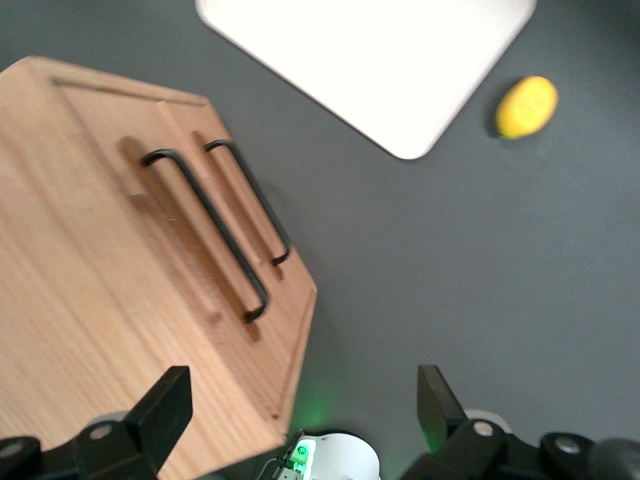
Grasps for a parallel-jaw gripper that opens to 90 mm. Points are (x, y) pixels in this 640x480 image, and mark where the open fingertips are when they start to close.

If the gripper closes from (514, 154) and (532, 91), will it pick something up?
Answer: No

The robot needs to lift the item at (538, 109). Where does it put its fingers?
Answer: [[498, 87], [546, 125]]

